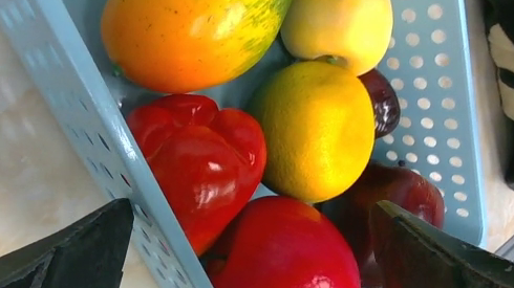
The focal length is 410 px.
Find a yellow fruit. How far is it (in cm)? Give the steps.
Pixel: (312, 108)
Edge pixels: (299, 62), (330, 197)
Size in pixels = √((330 − 299)² + (197 − 62)²) = 139 px
Actual size ≈ 7.0 cm
Depth = focal length × actual size / size in pixels = 410 × 7.0 / 139 = 20.6 cm
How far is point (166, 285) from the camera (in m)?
0.18
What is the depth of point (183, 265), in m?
0.13
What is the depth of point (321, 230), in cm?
18.8
